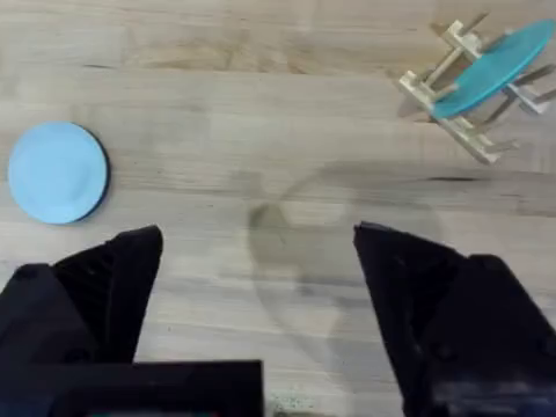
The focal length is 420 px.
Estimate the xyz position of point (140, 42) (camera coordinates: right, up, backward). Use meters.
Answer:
(-0.152, 0.185, -0.460)

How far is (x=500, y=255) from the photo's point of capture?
1.492 feet

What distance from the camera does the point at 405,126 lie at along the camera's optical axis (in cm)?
45.4

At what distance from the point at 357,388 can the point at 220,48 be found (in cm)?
39.7

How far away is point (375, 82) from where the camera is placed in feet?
1.487

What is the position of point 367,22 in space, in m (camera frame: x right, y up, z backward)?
(0.094, 0.197, -0.452)

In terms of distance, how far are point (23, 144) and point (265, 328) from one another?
0.340 metres

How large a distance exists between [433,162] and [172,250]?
29.7 centimetres

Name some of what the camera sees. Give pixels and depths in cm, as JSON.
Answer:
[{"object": "rack", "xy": [458, 43], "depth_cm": 44.1}, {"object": "blue plate", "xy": [57, 172], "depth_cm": 46.2}]

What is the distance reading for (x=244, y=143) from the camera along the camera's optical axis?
45.9 centimetres

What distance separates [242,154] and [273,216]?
0.246 feet

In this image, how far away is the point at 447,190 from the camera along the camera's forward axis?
454mm

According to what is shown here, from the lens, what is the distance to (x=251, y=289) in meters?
0.464

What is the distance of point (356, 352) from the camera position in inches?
18.20

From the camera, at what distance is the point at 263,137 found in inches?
18.05
